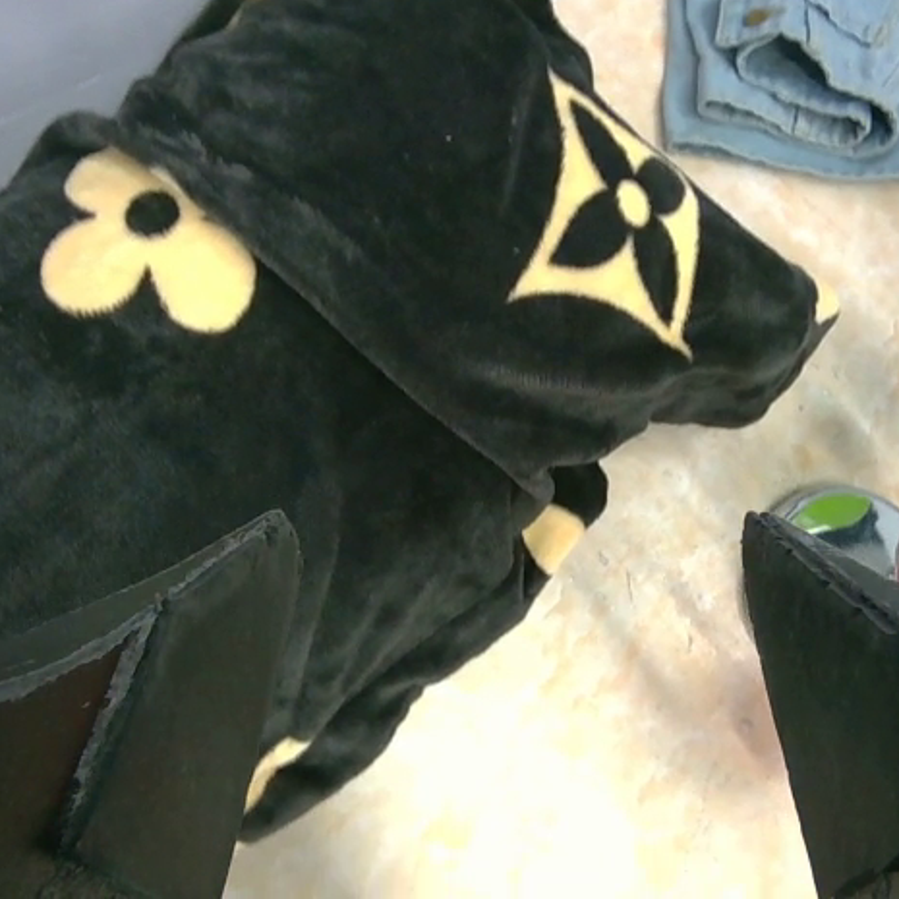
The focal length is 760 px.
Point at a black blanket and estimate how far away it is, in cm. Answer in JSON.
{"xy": [362, 279], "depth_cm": 30.9}
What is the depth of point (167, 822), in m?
0.095
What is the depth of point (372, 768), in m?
0.455
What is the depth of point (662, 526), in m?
0.528
